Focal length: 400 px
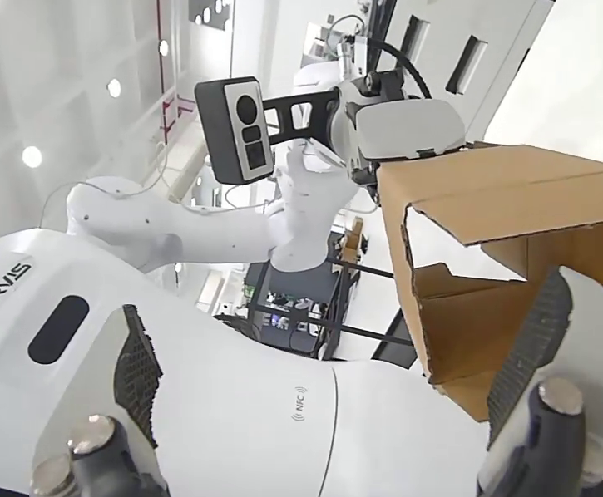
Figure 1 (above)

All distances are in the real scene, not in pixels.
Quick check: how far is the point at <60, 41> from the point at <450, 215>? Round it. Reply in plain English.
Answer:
approx 546 centimeters
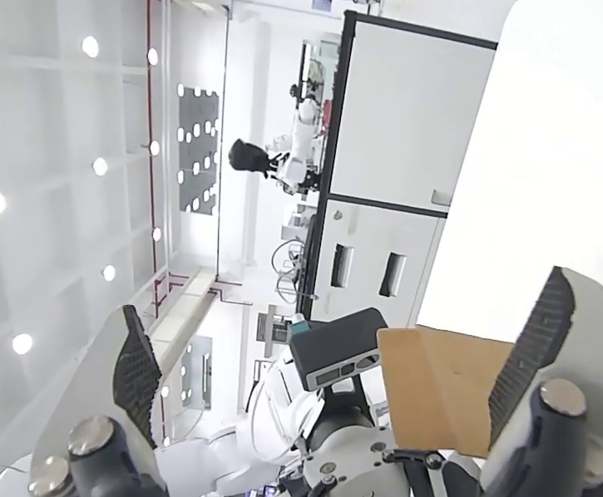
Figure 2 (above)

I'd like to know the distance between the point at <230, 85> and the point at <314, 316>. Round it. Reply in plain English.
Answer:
Just about 660 centimeters.
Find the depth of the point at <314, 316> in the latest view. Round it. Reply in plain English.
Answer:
The depth is 106 centimeters.
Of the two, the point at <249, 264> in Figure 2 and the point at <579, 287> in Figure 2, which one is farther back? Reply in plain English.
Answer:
The point at <249, 264> in Figure 2, by depth.
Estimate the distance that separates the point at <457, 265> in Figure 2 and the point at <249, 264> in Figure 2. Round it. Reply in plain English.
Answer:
Just about 668 centimeters.
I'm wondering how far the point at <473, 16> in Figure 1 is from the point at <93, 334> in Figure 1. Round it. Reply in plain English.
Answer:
It comes to 84 centimeters.
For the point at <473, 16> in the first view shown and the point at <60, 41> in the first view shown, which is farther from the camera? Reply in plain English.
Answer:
The point at <60, 41> in the first view shown, by depth.
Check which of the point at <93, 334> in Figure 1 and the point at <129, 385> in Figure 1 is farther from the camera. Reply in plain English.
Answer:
the point at <93, 334> in Figure 1
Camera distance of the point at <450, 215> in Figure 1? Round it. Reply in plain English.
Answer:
It's roughly 13 centimeters from the lens.
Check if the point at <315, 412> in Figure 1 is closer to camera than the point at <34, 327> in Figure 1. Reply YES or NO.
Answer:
NO.
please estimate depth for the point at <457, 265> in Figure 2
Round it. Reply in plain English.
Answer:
55 centimeters from the camera.
